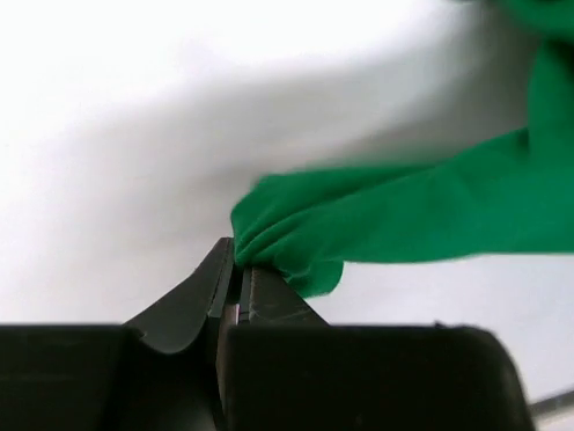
**Question:** Now find how far the point at (272, 286) is from the point at (120, 201). (Unit: millimetres) Leave out the unit.
**Answer:** 184

**Question:** Given the point at (272, 286) and the point at (395, 379), return the one farther from the camera.
**Answer:** point at (272, 286)

**Question:** Find the distance between the point at (116, 269) and the point at (58, 318). (Unit: millimetres) Leave out the unit.
**Answer:** 55

